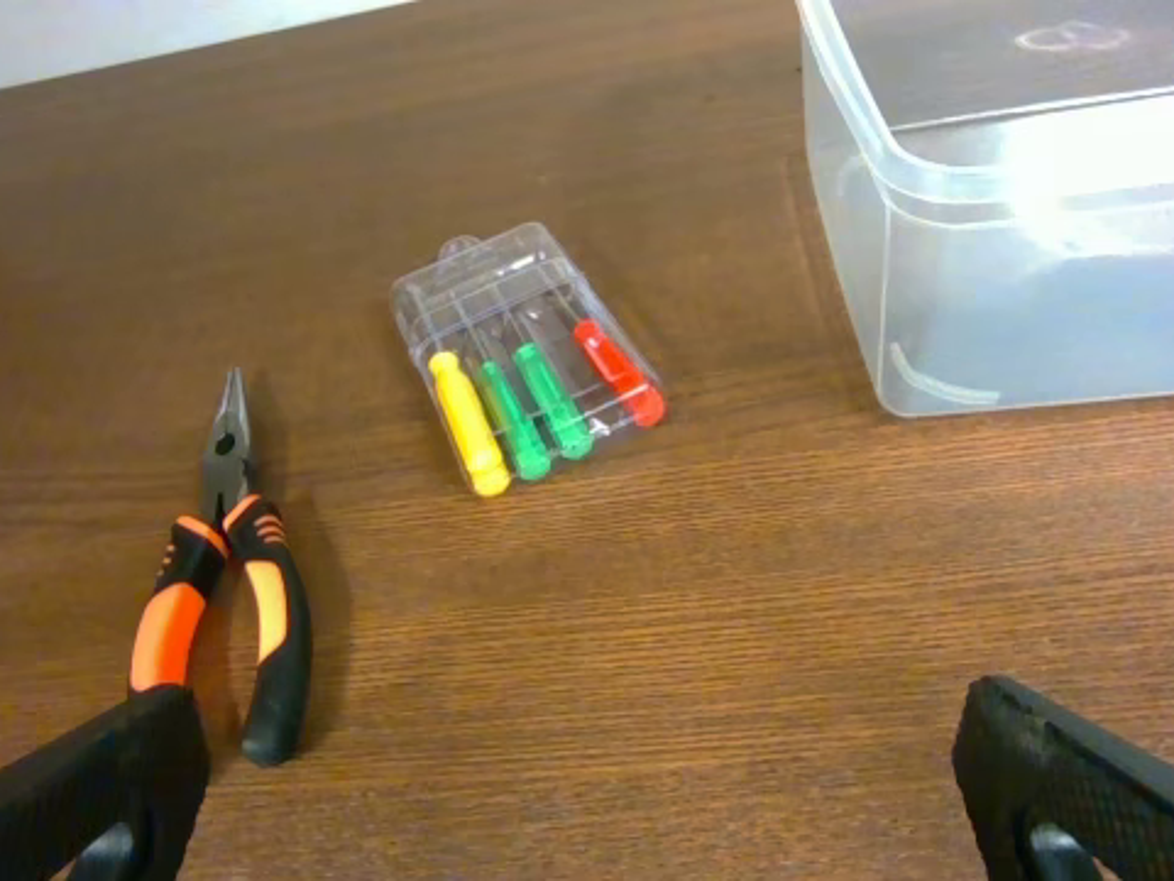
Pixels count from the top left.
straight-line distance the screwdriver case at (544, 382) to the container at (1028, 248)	15 cm.
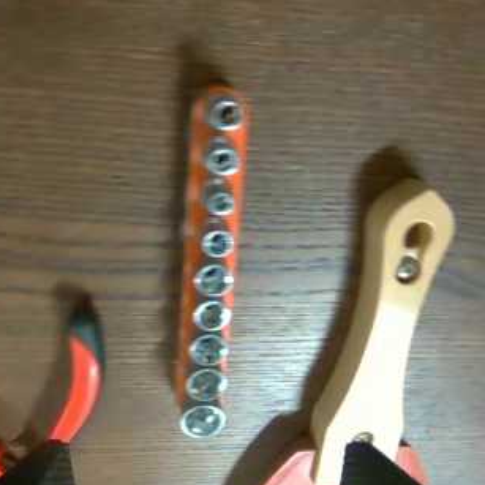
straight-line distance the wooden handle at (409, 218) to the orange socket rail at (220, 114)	7 cm.
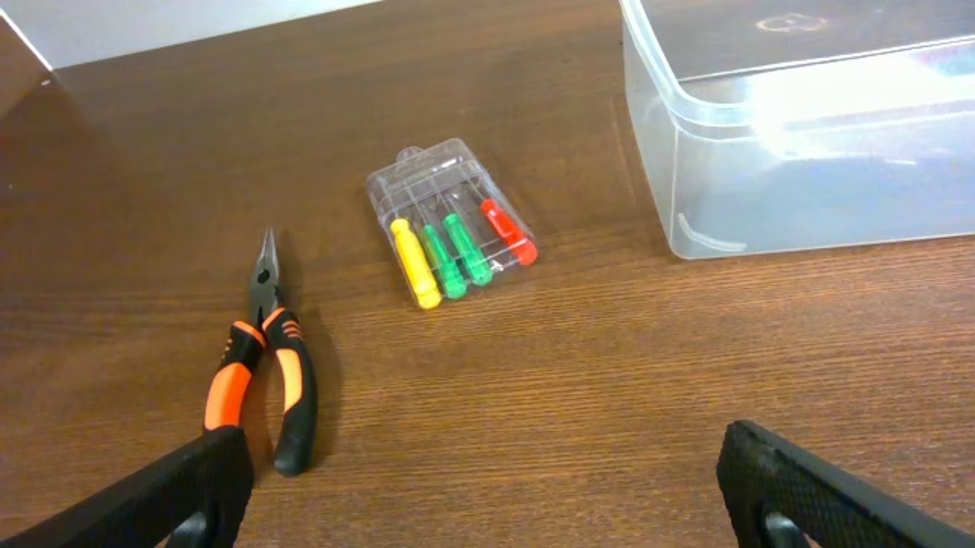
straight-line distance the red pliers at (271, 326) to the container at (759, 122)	24 cm.
